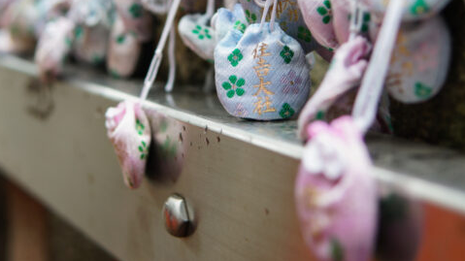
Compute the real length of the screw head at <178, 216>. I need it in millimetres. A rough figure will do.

18 mm.

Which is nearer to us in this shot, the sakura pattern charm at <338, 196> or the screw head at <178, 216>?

The sakura pattern charm.

